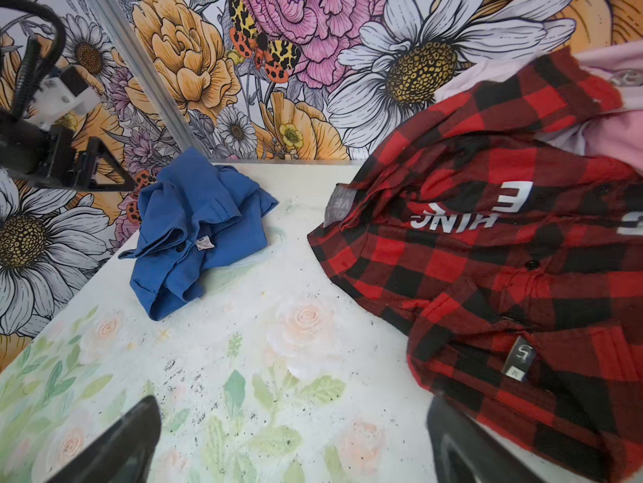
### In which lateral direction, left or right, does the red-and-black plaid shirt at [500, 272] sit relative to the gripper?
Right

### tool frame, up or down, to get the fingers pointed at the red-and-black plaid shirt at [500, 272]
Down

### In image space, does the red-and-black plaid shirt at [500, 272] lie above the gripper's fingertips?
Yes

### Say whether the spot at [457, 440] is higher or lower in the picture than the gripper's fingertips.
Lower

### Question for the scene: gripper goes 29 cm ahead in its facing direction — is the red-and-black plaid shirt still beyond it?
No

